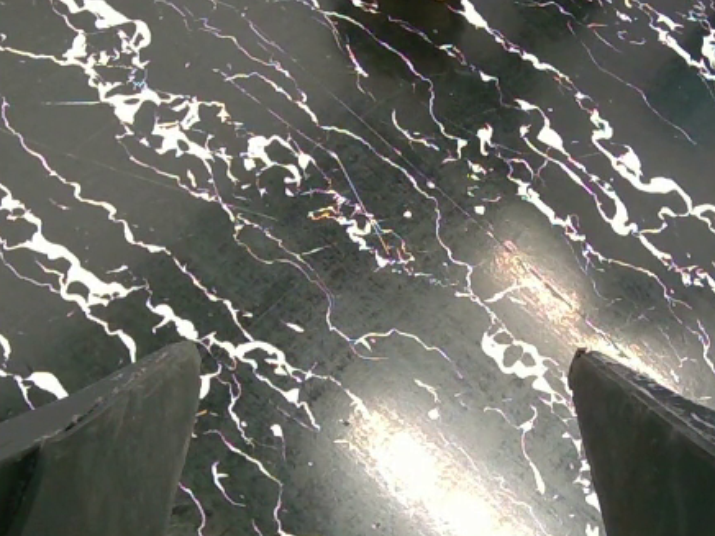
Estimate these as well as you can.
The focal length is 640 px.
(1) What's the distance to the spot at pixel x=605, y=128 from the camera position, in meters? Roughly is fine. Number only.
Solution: 0.45
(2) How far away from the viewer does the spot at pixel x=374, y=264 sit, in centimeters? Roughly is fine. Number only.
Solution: 40
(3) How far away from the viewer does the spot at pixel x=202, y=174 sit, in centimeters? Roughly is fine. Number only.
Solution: 40
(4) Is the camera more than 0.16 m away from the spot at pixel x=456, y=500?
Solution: Yes
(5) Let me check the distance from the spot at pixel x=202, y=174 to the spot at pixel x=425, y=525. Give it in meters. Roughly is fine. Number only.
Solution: 0.25
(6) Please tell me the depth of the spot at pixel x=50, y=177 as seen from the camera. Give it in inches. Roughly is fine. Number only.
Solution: 15
